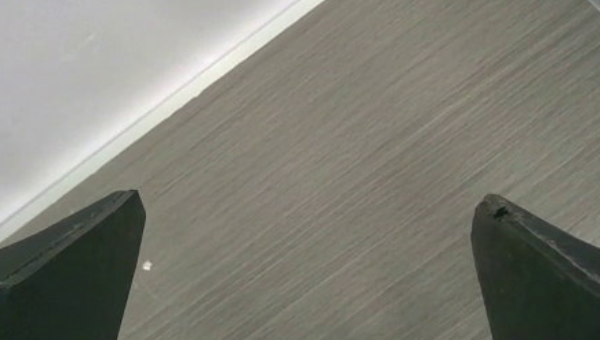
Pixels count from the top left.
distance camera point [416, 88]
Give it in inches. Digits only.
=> 17.4
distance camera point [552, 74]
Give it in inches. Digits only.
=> 16.1
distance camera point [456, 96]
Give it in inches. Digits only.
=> 16.9
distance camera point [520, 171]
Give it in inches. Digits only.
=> 15.7
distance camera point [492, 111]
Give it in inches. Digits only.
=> 16.4
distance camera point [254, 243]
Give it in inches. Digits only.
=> 17.8
